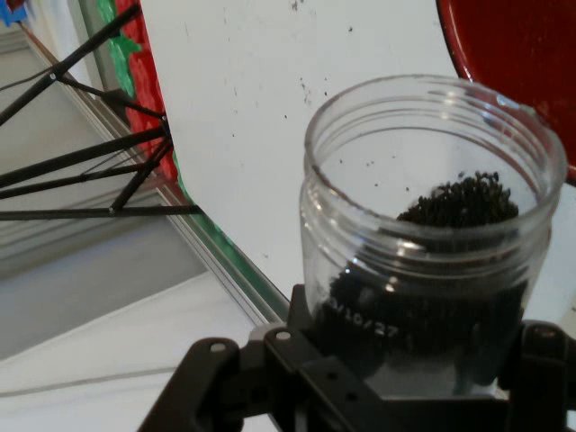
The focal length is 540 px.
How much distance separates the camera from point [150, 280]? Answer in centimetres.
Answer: Approximately 105.3 centimetres.
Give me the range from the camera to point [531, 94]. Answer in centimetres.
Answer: About 21.8 centimetres from the camera.
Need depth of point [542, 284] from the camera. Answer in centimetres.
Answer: Its depth is about 31.1 centimetres.
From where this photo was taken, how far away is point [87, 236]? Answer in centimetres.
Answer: The camera is 117.5 centimetres from point [87, 236].
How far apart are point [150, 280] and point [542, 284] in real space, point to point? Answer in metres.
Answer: Roughly 0.852 metres.
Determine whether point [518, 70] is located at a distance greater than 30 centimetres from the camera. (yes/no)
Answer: no
